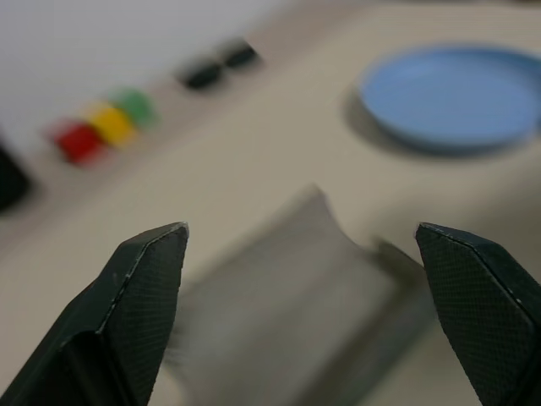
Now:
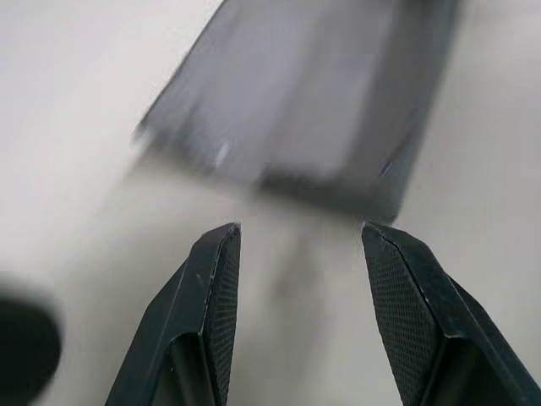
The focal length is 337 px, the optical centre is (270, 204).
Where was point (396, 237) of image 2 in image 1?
on the gripper
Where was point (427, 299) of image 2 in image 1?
on the gripper
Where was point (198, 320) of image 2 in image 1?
on the gripper
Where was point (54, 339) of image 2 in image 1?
out of view
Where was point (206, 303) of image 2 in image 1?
on the gripper
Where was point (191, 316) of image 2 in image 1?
on the gripper
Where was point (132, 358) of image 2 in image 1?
on the gripper
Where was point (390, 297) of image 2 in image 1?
on the gripper
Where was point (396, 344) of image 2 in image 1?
on the gripper
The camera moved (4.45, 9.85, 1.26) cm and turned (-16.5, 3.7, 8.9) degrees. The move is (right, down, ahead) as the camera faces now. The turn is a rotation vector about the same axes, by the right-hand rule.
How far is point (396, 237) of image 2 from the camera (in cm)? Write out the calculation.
Same point in image 1: it moves with the camera, so can't triangulate
Depth ~ 8.3 cm
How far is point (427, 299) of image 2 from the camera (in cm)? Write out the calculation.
Same point in image 1: it moves with the camera, so can't triangulate
Depth ~ 6.3 cm
